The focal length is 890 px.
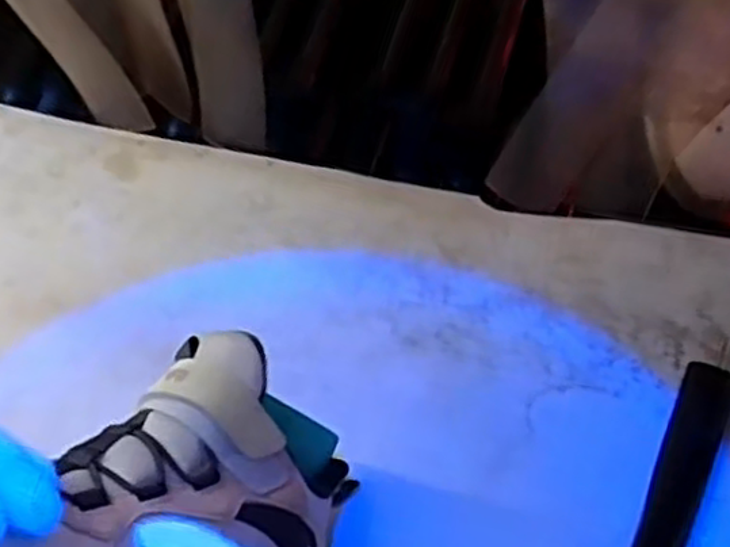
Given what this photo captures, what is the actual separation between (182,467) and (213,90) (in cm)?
29.1

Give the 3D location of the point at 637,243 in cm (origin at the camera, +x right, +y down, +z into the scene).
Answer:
(16.9, -1.9, 54.1)

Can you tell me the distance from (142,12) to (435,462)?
0.31m

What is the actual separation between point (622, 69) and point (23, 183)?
390mm

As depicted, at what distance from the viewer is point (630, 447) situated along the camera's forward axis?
472mm

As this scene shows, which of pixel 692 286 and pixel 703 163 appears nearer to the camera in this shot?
pixel 692 286

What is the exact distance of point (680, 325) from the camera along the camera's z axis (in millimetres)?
506

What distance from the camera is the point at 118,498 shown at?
0.34 metres

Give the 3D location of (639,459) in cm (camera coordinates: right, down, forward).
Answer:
(14.8, 10.0, 46.7)

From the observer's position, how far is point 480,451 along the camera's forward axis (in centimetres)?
48.2

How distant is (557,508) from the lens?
0.46 metres

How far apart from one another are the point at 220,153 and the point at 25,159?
0.435 ft

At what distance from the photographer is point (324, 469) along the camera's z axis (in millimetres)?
447

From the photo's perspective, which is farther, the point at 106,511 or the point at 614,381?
the point at 614,381

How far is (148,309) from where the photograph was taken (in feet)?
1.76

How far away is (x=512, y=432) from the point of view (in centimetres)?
48.4

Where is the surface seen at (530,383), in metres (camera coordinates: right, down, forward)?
(0.095, 0.063, 0.499)

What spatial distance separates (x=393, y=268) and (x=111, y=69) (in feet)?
0.72

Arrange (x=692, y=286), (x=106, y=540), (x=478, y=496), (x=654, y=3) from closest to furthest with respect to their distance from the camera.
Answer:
(x=106, y=540) < (x=654, y=3) < (x=478, y=496) < (x=692, y=286)

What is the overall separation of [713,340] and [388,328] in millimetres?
188

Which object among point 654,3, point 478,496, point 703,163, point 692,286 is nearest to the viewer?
point 654,3

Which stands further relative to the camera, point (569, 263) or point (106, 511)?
point (569, 263)

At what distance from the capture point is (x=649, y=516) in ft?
1.47
